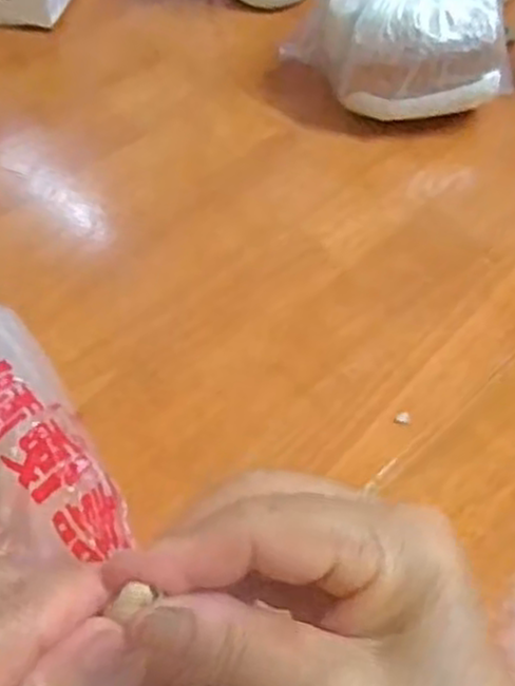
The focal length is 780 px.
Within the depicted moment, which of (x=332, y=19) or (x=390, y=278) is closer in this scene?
(x=390, y=278)

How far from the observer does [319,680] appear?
19.2cm

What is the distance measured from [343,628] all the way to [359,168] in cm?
38.0

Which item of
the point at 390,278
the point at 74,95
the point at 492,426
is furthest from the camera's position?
the point at 74,95

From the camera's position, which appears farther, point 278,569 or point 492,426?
point 492,426

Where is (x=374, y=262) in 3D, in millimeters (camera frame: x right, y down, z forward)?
(71, -49, 468)

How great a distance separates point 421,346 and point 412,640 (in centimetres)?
25.4

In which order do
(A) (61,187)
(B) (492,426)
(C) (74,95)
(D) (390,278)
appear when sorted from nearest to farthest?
(B) (492,426) < (D) (390,278) < (A) (61,187) < (C) (74,95)

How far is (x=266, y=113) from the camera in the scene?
564 mm

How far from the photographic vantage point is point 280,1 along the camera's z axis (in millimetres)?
627

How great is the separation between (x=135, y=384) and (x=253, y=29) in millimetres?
347

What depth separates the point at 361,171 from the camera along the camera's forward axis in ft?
1.716

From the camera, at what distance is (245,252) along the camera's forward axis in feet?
1.548

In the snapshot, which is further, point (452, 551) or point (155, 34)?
point (155, 34)

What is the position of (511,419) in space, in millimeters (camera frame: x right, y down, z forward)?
(134, 40, 404)

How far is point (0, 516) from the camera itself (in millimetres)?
309

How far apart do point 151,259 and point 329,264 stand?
0.354 ft

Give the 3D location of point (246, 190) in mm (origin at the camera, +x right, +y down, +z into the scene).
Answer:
(-7, -100, 512)

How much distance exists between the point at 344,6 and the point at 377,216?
14.0cm

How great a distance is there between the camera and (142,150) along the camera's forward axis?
54.0 cm

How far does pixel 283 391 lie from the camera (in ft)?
1.359

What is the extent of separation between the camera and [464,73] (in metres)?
0.503

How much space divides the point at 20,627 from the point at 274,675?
0.215 feet
